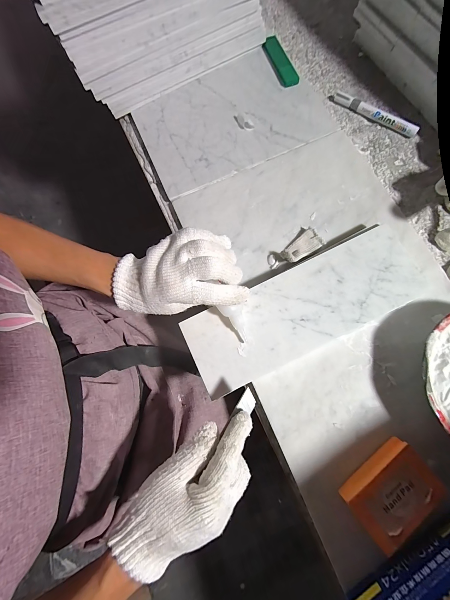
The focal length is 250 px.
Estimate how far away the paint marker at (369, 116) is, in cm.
41.5
